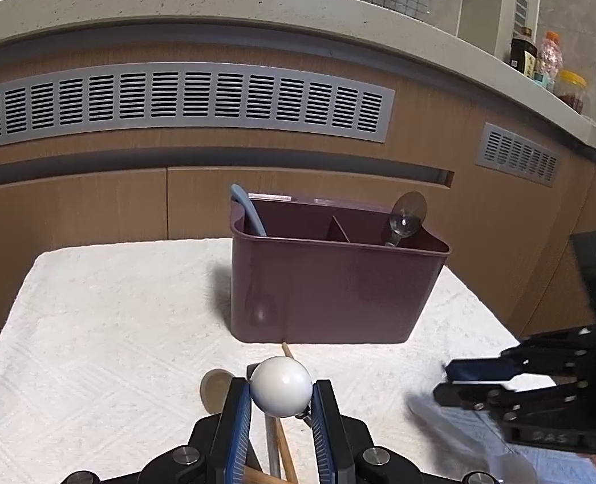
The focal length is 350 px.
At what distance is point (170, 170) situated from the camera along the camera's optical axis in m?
0.41

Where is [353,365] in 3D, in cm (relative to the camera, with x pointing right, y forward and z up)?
(5.0, 28.8, -10.6)

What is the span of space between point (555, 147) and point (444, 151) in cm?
34.0

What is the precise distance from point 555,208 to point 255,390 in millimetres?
874

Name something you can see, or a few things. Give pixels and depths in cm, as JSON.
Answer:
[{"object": "cloth", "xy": [106, 338], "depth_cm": 26.2}, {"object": "blue handle", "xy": [248, 208], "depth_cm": 29.8}, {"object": "maroon organizer", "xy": [335, 287], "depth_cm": 27.7}, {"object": "metal spoon", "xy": [406, 215], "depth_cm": 33.3}]

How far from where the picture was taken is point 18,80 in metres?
0.28

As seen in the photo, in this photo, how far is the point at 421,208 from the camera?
1.087ft

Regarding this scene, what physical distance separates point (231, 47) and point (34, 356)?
37.4cm

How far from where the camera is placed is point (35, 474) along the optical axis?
139 millimetres

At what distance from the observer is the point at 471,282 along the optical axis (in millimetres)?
693

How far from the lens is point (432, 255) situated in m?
0.28

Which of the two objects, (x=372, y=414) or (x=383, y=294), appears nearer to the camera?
(x=372, y=414)

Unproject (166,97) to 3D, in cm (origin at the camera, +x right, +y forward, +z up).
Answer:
(-14.6, 35.9, 17.0)

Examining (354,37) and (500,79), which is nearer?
(354,37)

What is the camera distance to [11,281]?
37.6 cm

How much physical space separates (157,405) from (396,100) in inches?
18.01

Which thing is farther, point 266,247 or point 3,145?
point 3,145

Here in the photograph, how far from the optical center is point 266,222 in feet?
1.05
